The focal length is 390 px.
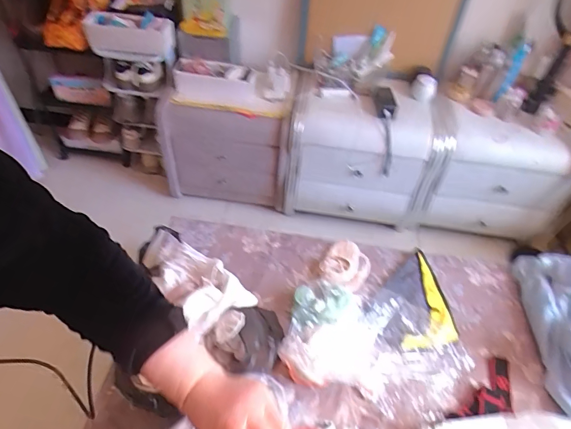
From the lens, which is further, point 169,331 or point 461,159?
point 461,159

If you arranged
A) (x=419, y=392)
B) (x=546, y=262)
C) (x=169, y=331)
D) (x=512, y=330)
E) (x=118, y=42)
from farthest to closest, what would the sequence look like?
(x=118, y=42)
(x=546, y=262)
(x=512, y=330)
(x=419, y=392)
(x=169, y=331)

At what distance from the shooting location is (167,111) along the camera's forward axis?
1.363 meters

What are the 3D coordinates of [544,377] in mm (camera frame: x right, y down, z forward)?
(555, 349, 828)

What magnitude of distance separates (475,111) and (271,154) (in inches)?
29.33

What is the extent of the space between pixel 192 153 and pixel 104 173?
562mm

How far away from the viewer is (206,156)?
1.420 metres

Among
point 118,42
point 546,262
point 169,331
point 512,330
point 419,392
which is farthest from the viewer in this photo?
point 118,42

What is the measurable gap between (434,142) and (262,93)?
0.608m

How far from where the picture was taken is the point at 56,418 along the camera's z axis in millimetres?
721

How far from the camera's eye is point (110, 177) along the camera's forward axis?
173.1cm

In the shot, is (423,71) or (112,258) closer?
(112,258)

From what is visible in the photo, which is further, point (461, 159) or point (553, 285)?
point (461, 159)

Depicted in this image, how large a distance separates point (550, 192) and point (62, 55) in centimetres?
181.5

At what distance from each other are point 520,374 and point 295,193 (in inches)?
35.91

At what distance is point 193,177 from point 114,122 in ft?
1.294

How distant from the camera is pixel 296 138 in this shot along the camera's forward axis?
4.359 ft

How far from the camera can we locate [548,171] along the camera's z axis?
1320 millimetres

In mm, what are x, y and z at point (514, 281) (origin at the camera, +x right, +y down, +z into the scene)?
(597, 175, 1007)

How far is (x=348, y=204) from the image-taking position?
1488mm

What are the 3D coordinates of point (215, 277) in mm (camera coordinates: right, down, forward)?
(-130, 118, 720)

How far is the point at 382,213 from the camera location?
4.940 feet

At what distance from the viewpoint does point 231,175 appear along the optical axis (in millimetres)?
1472
